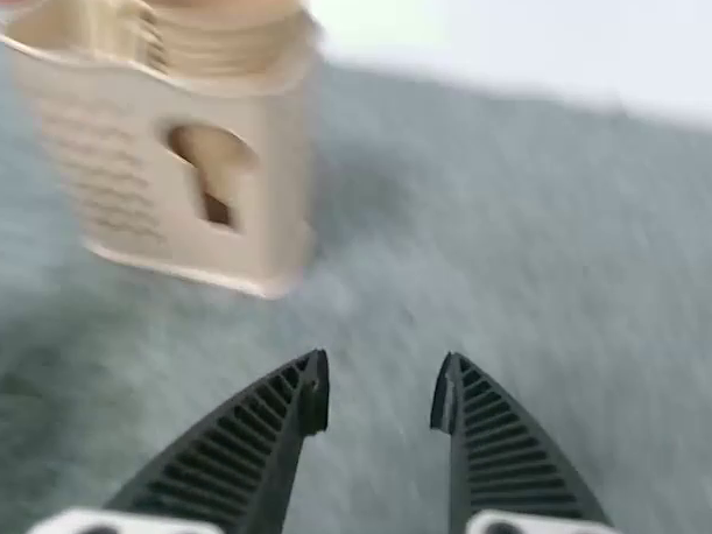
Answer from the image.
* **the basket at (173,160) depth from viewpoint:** 271 mm
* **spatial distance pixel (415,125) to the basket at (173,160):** 225 mm
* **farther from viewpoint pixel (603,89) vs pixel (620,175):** pixel (603,89)
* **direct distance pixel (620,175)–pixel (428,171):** 148 mm
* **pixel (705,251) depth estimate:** 354 mm
